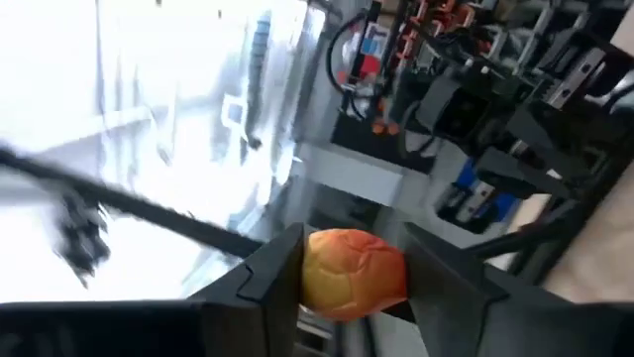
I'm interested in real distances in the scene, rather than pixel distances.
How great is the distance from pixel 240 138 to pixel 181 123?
96.3 centimetres

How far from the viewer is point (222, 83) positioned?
13.130 ft

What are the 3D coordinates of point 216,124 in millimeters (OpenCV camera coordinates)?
(-1312, -712, 4094)

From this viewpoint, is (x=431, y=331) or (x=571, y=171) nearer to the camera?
(x=431, y=331)

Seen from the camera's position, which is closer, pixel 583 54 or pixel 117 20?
pixel 583 54

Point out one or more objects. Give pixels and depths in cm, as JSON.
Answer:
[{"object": "red-yellow fruit", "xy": [353, 273], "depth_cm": 9.1}]

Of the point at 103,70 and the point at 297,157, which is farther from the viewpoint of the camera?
the point at 297,157

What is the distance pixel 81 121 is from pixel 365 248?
129.08 inches

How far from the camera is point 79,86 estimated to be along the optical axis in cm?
254.2

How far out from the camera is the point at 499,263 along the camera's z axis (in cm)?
56.8

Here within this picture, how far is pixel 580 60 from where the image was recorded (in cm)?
24.8

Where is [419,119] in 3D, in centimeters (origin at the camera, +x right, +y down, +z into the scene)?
(9.9, -5.9, 31.3)

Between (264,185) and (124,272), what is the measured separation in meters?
2.341

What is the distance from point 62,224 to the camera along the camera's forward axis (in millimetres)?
2749

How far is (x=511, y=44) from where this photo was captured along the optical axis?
68.84 inches

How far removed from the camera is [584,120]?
391 millimetres

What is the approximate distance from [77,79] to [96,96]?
7.87 inches

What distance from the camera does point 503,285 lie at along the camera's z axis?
63mm
